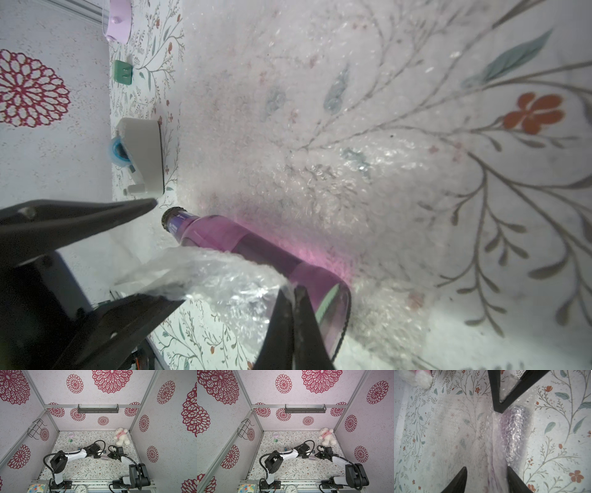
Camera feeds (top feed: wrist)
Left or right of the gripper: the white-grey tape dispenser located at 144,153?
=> left
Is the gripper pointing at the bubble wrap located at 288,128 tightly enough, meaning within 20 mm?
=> no
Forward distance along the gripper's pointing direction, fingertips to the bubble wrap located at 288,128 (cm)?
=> 10.1 cm
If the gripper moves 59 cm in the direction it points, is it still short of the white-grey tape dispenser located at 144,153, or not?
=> no
